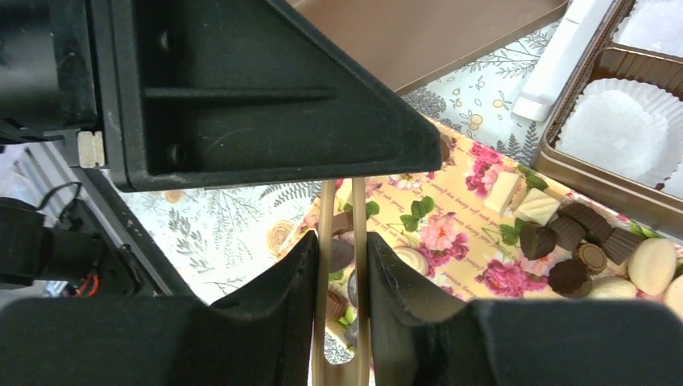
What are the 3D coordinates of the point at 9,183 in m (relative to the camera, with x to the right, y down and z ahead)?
(-0.567, -0.023, 0.583)

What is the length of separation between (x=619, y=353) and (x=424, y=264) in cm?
27.2

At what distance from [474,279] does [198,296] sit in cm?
29.1

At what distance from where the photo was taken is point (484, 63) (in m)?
0.340

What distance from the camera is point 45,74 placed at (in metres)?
0.103

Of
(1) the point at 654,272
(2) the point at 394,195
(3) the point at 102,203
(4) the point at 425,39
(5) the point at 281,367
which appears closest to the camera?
(5) the point at 281,367

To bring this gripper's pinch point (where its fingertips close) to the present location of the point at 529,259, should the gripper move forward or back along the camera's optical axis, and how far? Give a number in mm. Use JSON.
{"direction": "forward", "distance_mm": 116}

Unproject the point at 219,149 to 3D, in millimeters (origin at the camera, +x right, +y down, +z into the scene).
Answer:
(-36, -13, 99)

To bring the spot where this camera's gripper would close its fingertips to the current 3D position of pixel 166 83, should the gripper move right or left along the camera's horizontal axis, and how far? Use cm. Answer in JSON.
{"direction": "left", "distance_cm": 4.7}

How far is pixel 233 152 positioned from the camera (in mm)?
99

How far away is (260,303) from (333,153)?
4.6 centimetres

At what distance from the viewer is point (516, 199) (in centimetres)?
28.5

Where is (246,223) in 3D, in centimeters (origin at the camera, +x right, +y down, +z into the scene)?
(-11.0, 2.9, 38.9)

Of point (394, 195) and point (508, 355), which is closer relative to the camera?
point (508, 355)

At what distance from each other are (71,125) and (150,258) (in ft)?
1.280

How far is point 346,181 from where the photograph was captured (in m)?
0.334

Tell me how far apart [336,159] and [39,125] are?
0.102m

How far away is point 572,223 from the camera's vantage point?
26.0 centimetres

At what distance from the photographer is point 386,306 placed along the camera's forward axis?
7.5cm

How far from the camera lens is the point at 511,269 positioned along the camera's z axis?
27.9 centimetres

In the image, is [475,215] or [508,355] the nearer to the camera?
[508,355]

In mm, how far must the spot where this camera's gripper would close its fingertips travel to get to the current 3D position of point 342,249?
172

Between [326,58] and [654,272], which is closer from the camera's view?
[326,58]

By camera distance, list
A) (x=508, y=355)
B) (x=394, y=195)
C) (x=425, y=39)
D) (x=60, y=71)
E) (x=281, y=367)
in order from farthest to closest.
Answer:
(x=425, y=39)
(x=394, y=195)
(x=60, y=71)
(x=281, y=367)
(x=508, y=355)

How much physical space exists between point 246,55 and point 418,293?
3.10 inches

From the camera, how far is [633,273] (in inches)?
9.46

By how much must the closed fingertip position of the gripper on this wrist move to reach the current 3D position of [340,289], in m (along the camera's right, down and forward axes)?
(-0.003, 0.068, 0.174)
